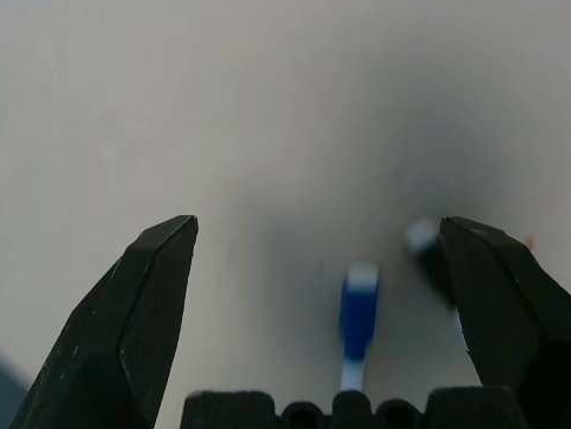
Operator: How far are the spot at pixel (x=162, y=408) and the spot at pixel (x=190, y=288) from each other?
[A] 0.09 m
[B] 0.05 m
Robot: B
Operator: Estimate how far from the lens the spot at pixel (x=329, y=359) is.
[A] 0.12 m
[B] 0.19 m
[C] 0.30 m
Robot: B
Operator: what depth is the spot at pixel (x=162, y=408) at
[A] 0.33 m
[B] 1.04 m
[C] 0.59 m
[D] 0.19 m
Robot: D
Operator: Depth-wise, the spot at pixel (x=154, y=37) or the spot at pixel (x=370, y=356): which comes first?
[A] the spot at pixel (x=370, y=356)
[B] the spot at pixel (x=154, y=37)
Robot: B
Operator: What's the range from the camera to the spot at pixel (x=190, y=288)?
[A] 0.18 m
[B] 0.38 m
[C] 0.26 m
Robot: A
